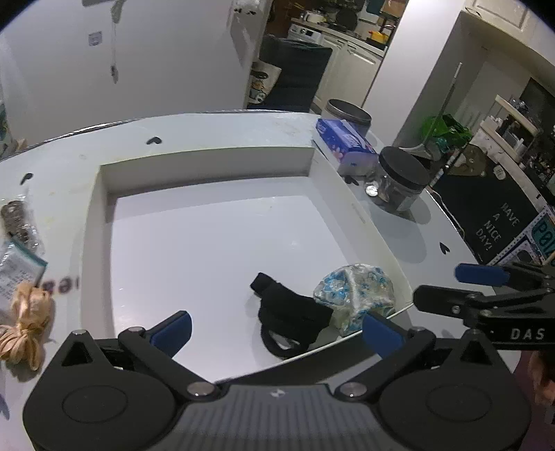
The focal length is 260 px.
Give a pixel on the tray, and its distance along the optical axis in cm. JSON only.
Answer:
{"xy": [207, 163], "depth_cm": 33.5}

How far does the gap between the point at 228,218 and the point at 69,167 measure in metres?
0.306

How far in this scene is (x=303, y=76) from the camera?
3.597ft

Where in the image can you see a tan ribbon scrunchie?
(26,328)

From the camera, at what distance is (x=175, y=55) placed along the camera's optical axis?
29.58 inches

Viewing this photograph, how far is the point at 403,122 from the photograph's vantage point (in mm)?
1426

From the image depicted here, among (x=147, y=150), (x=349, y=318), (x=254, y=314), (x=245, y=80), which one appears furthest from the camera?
(x=245, y=80)

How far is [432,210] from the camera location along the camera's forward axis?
46.3 cm

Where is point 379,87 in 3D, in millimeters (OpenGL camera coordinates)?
(756, 1217, -1500)

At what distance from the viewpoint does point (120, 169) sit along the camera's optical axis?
0.917 feet

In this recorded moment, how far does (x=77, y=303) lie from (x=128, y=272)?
0.072 metres

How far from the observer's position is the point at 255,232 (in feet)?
1.048

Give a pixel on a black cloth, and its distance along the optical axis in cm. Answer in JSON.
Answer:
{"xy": [295, 308], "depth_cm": 23.3}

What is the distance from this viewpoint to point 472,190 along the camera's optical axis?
1178 millimetres

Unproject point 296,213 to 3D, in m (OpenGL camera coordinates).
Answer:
(0.028, 0.055, -0.355)

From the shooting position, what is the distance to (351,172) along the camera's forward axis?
17.36 inches

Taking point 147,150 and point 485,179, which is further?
point 485,179

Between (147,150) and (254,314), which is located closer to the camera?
(254,314)

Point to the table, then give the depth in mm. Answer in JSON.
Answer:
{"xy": [398, 243], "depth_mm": 378}

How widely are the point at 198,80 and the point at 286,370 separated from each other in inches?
44.68

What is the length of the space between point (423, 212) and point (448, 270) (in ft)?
0.434
